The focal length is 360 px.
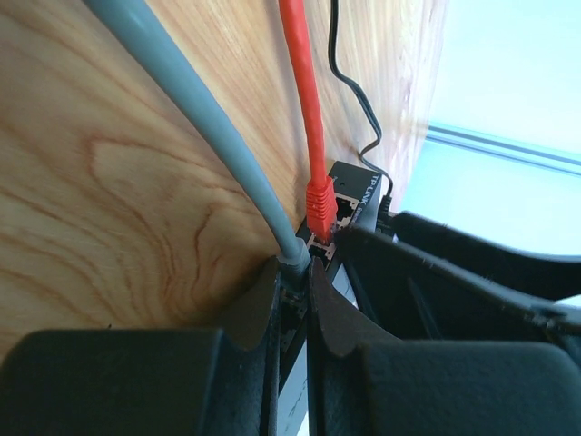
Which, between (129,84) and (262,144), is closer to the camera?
(129,84)

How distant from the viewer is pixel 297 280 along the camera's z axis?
0.137 m

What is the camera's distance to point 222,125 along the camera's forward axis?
0.248 feet

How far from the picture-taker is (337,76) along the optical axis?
13.8 cm

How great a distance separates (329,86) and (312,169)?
37mm

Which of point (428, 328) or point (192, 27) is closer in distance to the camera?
point (192, 27)

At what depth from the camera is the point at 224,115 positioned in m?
0.076

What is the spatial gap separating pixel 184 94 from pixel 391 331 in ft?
0.386

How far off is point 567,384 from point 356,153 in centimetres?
20.0

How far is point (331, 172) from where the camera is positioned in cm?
18.0

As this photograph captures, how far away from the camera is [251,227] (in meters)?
0.122

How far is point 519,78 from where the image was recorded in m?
0.481

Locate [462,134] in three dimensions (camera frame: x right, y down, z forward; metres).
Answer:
(0.318, -0.164, 0.674)

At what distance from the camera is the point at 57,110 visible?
0.167 ft

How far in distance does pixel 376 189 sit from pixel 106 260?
13.4cm

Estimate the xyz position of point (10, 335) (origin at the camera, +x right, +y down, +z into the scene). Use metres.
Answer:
(-0.045, 0.018, 0.055)

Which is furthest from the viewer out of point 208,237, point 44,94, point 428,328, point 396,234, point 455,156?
point 455,156

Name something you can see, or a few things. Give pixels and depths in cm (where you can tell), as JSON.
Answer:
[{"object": "grey plug", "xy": [297, 258], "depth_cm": 13.0}, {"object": "red plug", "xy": [320, 208], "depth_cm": 14.6}, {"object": "grey cable", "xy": [201, 107]}, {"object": "red cable", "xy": [304, 99]}]
